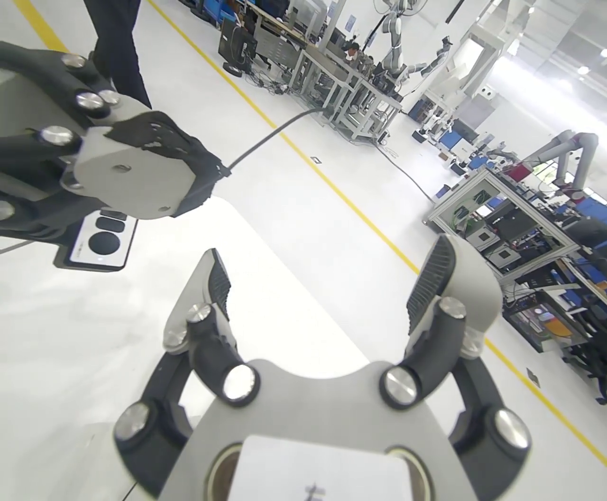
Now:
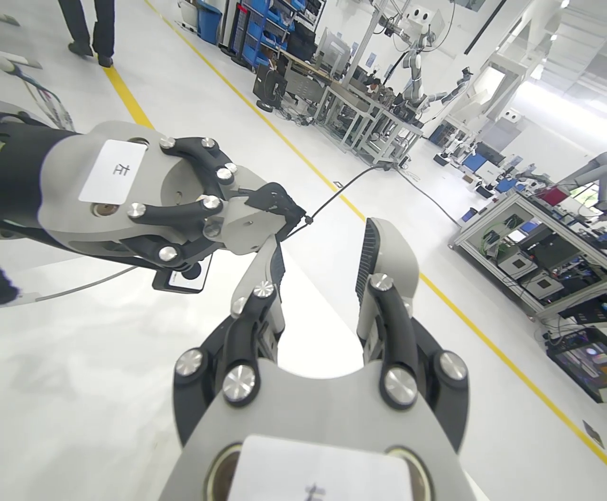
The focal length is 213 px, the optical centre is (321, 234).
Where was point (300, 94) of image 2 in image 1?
[273, 57]
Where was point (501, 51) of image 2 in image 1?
[481, 22]
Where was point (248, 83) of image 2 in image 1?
[212, 41]
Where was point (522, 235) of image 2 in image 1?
[489, 210]
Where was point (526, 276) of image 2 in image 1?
[489, 248]
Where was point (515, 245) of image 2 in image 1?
[482, 219]
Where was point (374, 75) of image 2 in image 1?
[354, 40]
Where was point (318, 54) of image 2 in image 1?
[292, 11]
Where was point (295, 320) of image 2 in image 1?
[261, 297]
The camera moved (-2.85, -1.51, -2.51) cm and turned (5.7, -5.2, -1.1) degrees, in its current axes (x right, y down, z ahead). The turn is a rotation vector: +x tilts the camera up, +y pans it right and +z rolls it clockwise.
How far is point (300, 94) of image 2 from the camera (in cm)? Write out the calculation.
Match in image 1: (273, 57)
Lens distortion: small
Without the rotation = (273, 57) rotated by (-5.7, 5.2, 1.1) degrees = (299, 92)
Shift in y = 92 - 94 = -2 px, too small to triangulate
Depth ≈ 373.6 cm
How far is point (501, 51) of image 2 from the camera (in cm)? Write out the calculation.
Match in image 1: (481, 22)
Lens distortion: small
Without the rotation = (481, 22) rotated by (-5.7, 5.2, 1.1) degrees = (501, 50)
Shift in y = 50 - 51 = -1 px, too small to triangulate
Depth ≈ 456.1 cm
